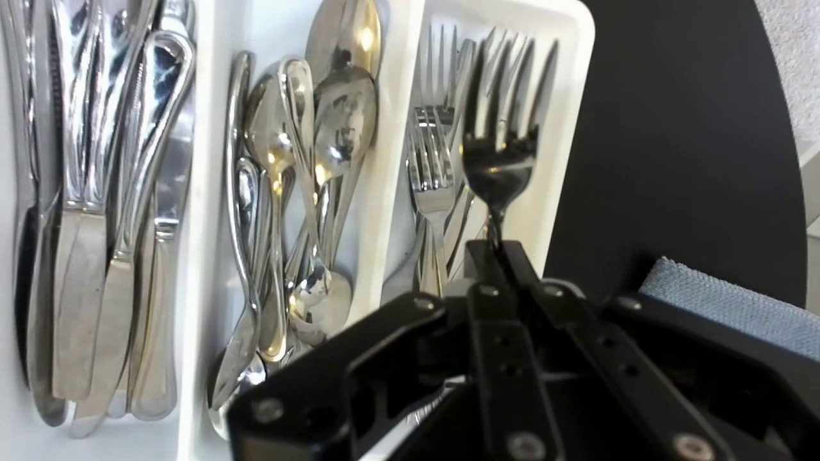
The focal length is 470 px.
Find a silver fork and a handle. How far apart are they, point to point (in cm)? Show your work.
Silver fork: at (428, 152), depth ≈ 27.6 cm
Handle: at (166, 43), depth ≈ 22.9 cm
Offset in the image plane ≈ 13.7 cm
Depth offset = 27.6 − 22.9 = 4.7 cm
Total distance = √(offset in the image plane² + depth offset²) = √(13.7² + 4.7²) = 14.5 cm
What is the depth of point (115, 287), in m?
0.25
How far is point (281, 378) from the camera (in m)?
0.09
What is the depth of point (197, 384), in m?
0.24
